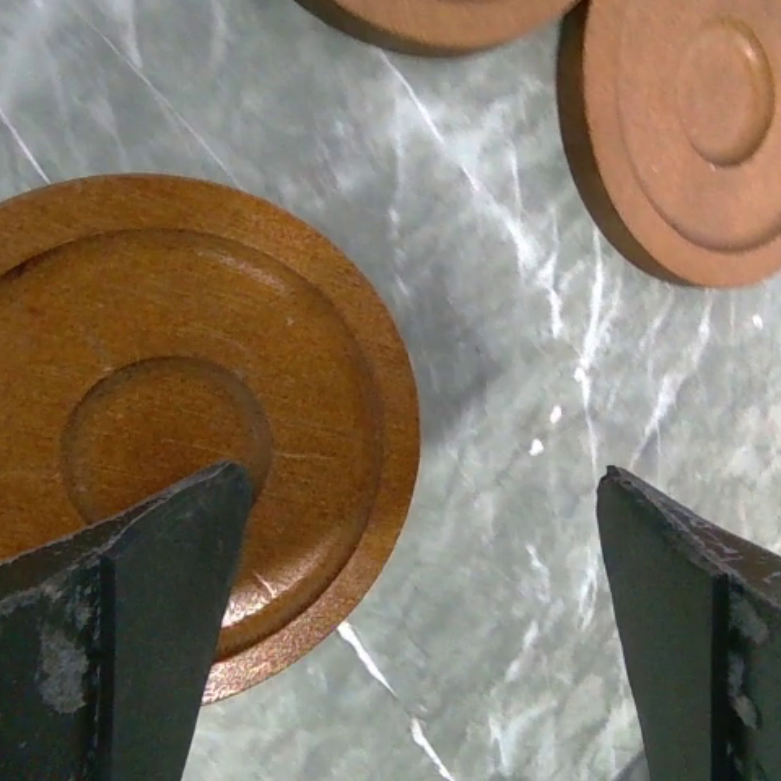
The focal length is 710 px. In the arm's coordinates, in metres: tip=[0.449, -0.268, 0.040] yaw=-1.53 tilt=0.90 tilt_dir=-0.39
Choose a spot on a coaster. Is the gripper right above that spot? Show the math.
Coaster: at (134, 332)
Going straight down, the gripper lands at: (397, 468)
Offset right in the image ≈ -0.054 m
Offset up in the image ≈ 0.030 m
Image right, in the arm's axes = (cos(yaw), sin(yaw)) = (cos(-1.53), sin(-1.53)) = (0.041, -0.999)
Image up, in the arm's axes = (-sin(yaw), cos(yaw)) = (0.999, 0.041)
Move = offset right · image right + offset up · image up = -0.054 · (0.041, -0.999) + 0.030 · (0.999, 0.041) = (0.028, 0.055) m
Goal = tip + move = (0.449, -0.268) + (0.028, 0.055) = (0.477, -0.213) m
Length of the move = √(0.028² + 0.055²) = 0.062 m
Lined up (within 0.02 m)? 0.062 ≥ 0.02, so no
